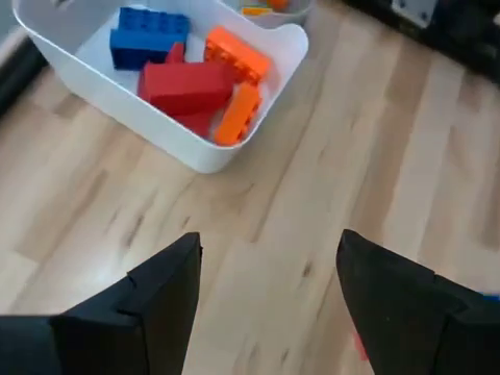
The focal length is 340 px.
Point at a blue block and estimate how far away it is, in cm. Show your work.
Pixel: (151, 30)
Endpoints: (111, 36), (171, 45)
Size in the image = √((171 − 111)² + (45 − 36)²) = 61 px
Actual size ≈ 5.2 cm
Depth = focal length × actual size ÷ size in the image = 340 × 5.2 ÷ 61 = 29.0 cm
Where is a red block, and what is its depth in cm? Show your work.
Pixel: (188, 89)
Endpoints: (185, 63), (187, 113)
Size in the image = √((187 − 185)² + (113 − 63)²) = 50 px
Actual size ≈ 3.9 cm
Depth = focal length × actual size ÷ size in the image = 340 × 3.9 ÷ 50 = 26.5 cm
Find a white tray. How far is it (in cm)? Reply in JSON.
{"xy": [68, 27], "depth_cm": 28.9}
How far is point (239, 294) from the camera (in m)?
0.29
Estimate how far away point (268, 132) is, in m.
0.34
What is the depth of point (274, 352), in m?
0.28
